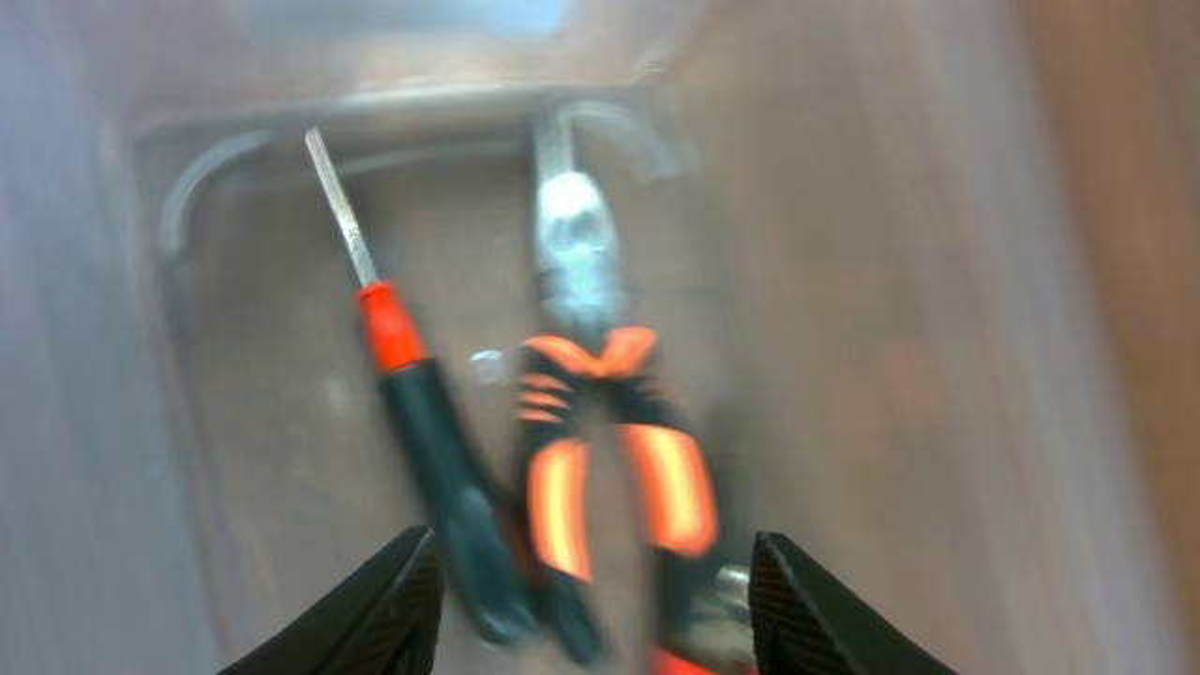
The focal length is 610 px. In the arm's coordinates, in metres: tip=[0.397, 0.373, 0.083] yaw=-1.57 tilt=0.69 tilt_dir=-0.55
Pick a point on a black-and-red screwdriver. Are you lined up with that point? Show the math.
Black-and-red screwdriver: pixel (456, 486)
Where the gripper would land, going straight down: (487, 502)
Error right in the image ≈ -0.008 m
Error up in the image ≈ 0.004 m
Image right, in the arm's axes = (cos(yaw), sin(yaw)) = (cos(-1.57), sin(-1.57)) = (0.001, -1.000)
Image up, in the arm's axes = (-sin(yaw), cos(yaw)) = (1.000, 0.001)
Move = error right * image right + error up * image up = -0.008 * (0.001, -1.000) + 0.004 * (1.000, 0.001) = (0.004, 0.008) m
New position = tip + move = (0.397, 0.373) + (0.004, 0.008) = (0.401, 0.381) m
Distance to move = sqrt(0.004^2 + 0.008^2) = 0.009 m
Lined up (within 0.02 m)? 0.009 < 0.02, so yes
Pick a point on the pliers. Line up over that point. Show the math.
Pliers: pixel (589, 359)
Where the gripper would land, going straight down: (487, 502)
Error right in the image ≈ 0.033 m
Error up in the image ≈ 0.041 m
Image right, in the arm's axes = (cos(yaw), sin(yaw)) = (cos(-1.57), sin(-1.57)) = (0.001, -1.000)
Image up, in the arm's axes = (-sin(yaw), cos(yaw)) = (1.000, 0.001)
Move = error right * image right + error up * image up = 0.033 * (0.001, -1.000) + 0.041 * (1.000, 0.001) = (0.041, -0.033) m
New position = tip + move = (0.397, 0.373) + (0.041, -0.033) = (0.438, 0.340) m
Distance to move = sqrt(0.041^2 + (-0.033)^2) = 0.053 m
Lined up to begin with (within 0.02 m)? 0.053 >= 0.02, so no
